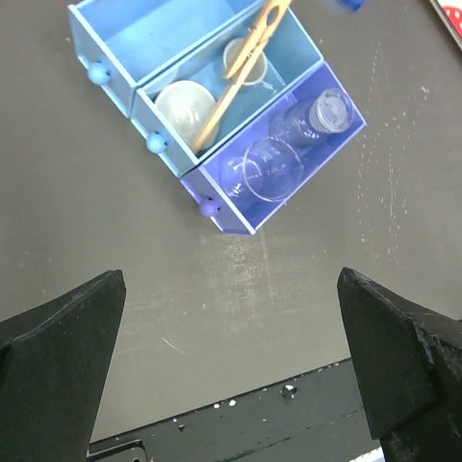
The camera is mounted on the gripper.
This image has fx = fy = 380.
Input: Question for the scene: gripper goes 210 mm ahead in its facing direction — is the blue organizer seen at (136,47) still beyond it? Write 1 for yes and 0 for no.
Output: 1
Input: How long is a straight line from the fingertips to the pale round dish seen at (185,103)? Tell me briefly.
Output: Something like 250 mm.
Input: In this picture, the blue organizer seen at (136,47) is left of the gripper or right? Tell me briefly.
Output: Left, as far as I can tell.
